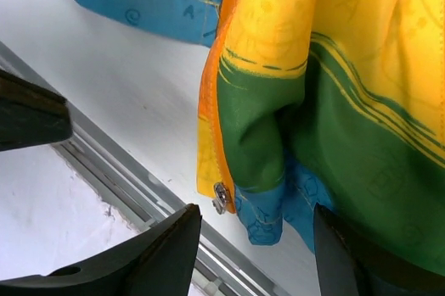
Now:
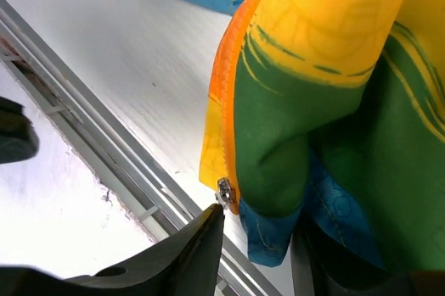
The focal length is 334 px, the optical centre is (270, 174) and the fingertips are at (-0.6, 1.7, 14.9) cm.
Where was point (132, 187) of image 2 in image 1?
[130, 203]
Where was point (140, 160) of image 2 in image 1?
[136, 178]
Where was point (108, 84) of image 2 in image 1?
[105, 113]
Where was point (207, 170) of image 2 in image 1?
[203, 181]
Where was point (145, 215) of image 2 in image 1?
[144, 226]
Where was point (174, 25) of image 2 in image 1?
[159, 58]
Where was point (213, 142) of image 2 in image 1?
[206, 156]
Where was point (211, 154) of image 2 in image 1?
[205, 167]
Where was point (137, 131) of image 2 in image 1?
[132, 149]
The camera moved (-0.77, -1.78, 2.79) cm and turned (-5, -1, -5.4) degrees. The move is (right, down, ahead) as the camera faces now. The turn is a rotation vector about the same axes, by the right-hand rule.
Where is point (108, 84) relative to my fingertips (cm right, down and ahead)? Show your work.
In image 1: (105, 113)
Lens distortion: small
With the camera's turn undone = (105, 113) rotated by (5, 1, 5.4) degrees = (117, 68)
Disparity in y = 68 - 84 = -16 px
Pixels from centre = 68 - 174 = -106 px
Depth = (focal length * move down - pixels from centre * move ahead) / disparity = (334 * (-1.78) - (-106) * 2.79) / (-16) = (-594.52 - (-295.74)) / (-16) = -298.78 / (-16) = 18.7 cm
Right of the camera = (x - centre x) * depth / focal length = (108 - 270) * 18.7 / 334 = -9.1 cm
Down from the camera = (y - centre y) * depth / focal length = (84 - 174) * 18.7 / 334 = -5.0 cm
From the fingertips = (right, down, depth) - fingertips = (-9.1, -5.0, 18.7) - (-0.6, 1.7, 14.9) = (-8.5, -6.7, 3.8) cm
Between the fingers? no
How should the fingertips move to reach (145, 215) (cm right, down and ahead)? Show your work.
In image 1: (144, 226)
Lens distortion: small
With the camera's turn undone = (144, 226) rotated by (5, 1, 5.4) degrees = (149, 185)
Disparity in y = 185 - 215 = -30 px
Pixels from centre = 185 - 174 = 11 px
Depth = (focal length * move down - pixels from centre * move ahead) / disparity = (334 * (-1.78) - 11 * 2.79) / (-30) = (-594.52 - 30.69) / (-30) = -625.21 / (-30) = 20.8 cm
Right of the camera = (x - centre x) * depth / focal length = (145 - 270) * 20.8 / 334 = -7.8 cm
Down from the camera = (y - centre y) * depth / focal length = (215 - 174) * 20.8 / 334 = 2.6 cm
From the fingertips = (right, down, depth) - fingertips = (-7.8, 2.6, 20.8) - (-0.6, 1.7, 14.9) = (-7.2, 0.9, 5.9) cm
Between the fingers? no
